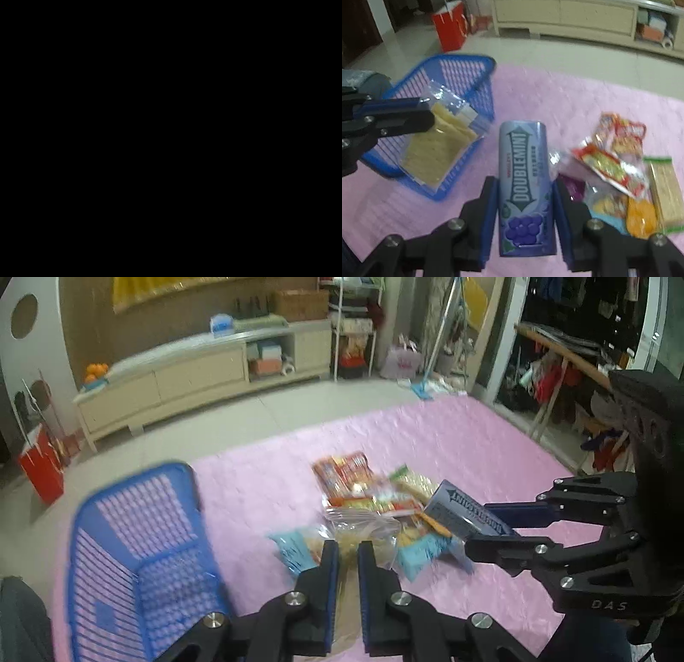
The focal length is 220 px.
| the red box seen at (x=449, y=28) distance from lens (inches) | 59.1 |
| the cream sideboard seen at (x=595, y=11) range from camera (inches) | 48.5 |
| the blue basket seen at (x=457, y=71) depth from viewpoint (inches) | 16.1 |
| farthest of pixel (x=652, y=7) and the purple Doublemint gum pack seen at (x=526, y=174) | pixel (x=652, y=7) |
